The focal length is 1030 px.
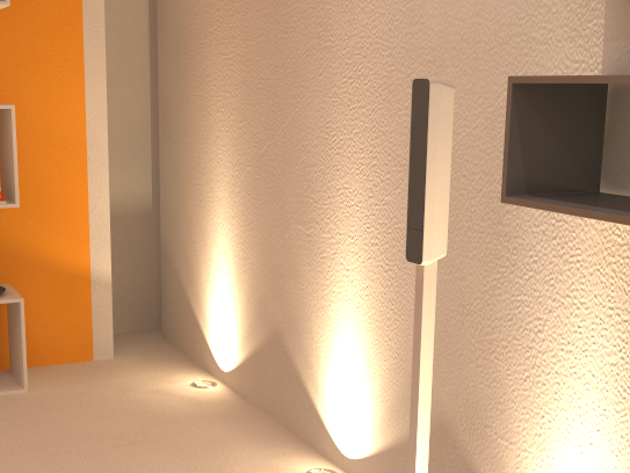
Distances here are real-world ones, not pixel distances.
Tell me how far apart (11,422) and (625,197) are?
103 inches

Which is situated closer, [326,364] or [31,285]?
[326,364]

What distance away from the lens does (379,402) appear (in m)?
3.27

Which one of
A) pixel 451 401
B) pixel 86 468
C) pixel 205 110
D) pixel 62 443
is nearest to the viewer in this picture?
pixel 451 401

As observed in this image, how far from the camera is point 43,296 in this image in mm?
4685

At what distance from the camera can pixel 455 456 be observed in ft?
9.50

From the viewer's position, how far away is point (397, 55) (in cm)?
308

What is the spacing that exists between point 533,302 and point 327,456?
1315 mm

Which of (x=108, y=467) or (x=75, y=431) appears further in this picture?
(x=75, y=431)

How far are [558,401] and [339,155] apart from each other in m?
1.26

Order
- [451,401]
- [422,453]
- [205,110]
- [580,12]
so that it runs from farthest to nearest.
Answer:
[205,110] → [451,401] → [422,453] → [580,12]

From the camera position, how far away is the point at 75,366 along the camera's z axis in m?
4.72

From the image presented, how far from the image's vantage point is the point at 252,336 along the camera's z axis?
13.8 feet

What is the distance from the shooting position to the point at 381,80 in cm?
317

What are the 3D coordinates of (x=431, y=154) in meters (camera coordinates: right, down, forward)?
(0.28, -0.19, 2.52)

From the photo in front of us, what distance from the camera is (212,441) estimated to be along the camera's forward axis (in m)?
3.77

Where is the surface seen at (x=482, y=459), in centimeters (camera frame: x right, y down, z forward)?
(45, 60, 278)

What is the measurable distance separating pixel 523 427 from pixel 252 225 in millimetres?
1781

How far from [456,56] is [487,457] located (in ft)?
3.52

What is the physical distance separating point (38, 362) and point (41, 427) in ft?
2.93

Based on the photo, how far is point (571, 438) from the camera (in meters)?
2.46

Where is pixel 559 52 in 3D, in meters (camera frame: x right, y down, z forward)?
(0.56, -0.42, 2.45)

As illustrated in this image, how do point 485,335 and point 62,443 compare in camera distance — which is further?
point 62,443
